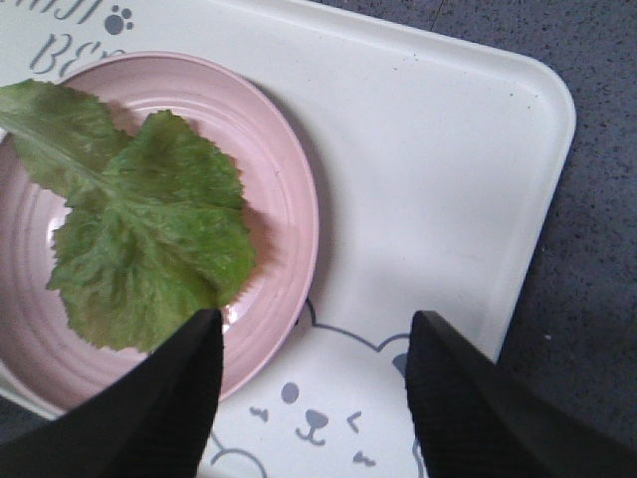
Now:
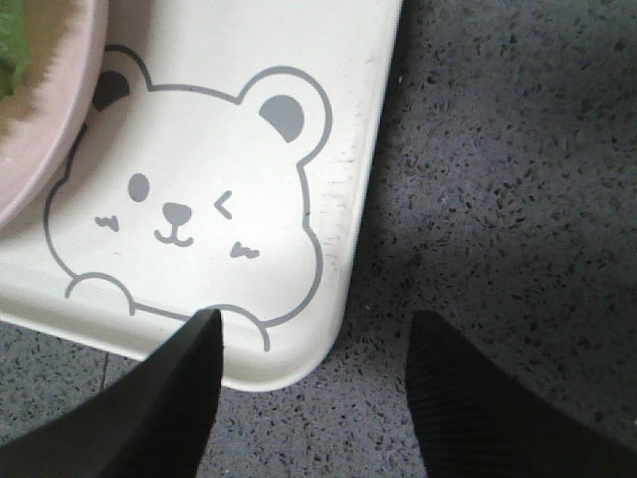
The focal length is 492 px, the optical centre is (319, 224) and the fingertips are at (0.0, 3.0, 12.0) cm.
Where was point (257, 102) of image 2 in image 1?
[391, 354]
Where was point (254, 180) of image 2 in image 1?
[380, 409]
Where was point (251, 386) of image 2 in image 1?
out of view
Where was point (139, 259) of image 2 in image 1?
[279, 447]
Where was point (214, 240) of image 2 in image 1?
[342, 446]
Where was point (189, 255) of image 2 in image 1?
[320, 453]
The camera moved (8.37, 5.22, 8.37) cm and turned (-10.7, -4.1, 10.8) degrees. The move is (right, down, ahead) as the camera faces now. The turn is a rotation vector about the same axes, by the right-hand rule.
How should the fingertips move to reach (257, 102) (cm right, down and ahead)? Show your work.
Same point in image 1: (391, 354)
Lens distortion: small
Without the rotation = (391, 354) rotated by (10.7, 4.1, -10.8) degrees = (439, 242)
Parallax in x = 439 − 257 = 182 px
Pixels from centre = 439 − 319 = 120 px
Depth = (focal length × move right − pixels from centre × move ahead) / parallax = (492 × 8.37 − 120 × 8.37) / 182 = (4118.04 − 1004.4) / 182 = 3113.64 / 182 = 17.1 cm
Right of the camera = (x − centre x) × depth / focal length = (257 − 319) × 17.1 / 492 = -2.2 cm
Down from the camera = (y − centre y) × depth / focal length = (102 − 224) × 17.1 / 492 = -4.2 cm
Offset = (right, down, depth) − fingertips = (-2.2, -4.2, 17.1) − (0.0, 3.0, 12.0) = (-2.2, -7.2, 5.1) cm
Is that point where the fingertips would close? no
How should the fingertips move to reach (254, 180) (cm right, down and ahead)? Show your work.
Same point in image 1: (380, 409)
Lens distortion: small
Without the rotation = (380, 409) rotated by (10.7, 4.1, -10.8) degrees = (436, 295)
Parallax in x = 436 − 254 = 182 px
Pixels from centre = 436 − 319 = 117 px
Depth = (focal length × move right − pixels from centre × move ahead) / parallax = (492 × 8.37 − 117 × 8.37) / 182 = (4118.04 − 979.29) / 182 = 3138.75 / 182 = 17.2 cm
Right of the camera = (x − centre x) × depth / focal length = (254 − 319) × 17.2 / 492 = -2.3 cm
Down from the camera = (y − centre y) × depth / focal length = (180 − 224) × 17.2 / 492 = -1.5 cm
Offset = (right, down, depth) − fingertips = (-2.3, -1.5, 17.2) − (0.0, 3.0, 12.0) = (-2.3, -4.5, 5.2) cm
Is that point where the fingertips would close? no
